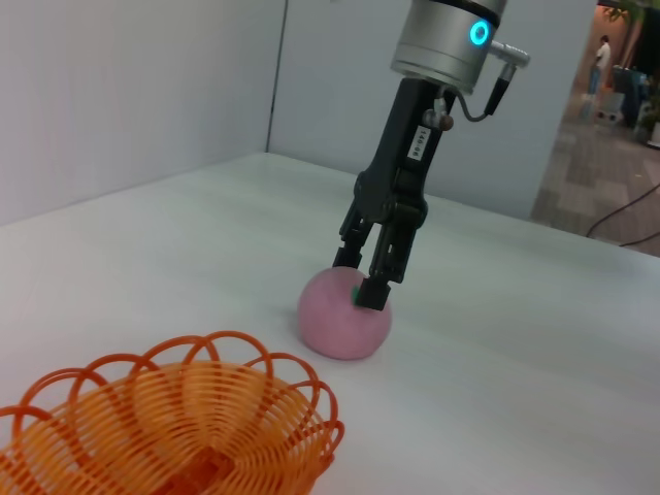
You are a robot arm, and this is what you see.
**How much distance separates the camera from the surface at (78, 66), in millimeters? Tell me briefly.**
The range from the camera to the surface at (78, 66) is 535mm.

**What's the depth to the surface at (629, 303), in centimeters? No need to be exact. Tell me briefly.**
The surface at (629, 303) has a depth from the camera of 57cm.

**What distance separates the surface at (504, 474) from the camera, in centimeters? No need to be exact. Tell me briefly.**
The z-distance from the camera to the surface at (504, 474) is 33cm.

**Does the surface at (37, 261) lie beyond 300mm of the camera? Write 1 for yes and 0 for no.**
1

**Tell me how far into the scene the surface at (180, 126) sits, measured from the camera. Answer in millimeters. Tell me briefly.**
The camera sees the surface at (180, 126) at a depth of 689mm.

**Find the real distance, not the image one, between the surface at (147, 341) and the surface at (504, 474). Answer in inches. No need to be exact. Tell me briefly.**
As the crow flies, the surface at (147, 341) to the surface at (504, 474) is 9in.

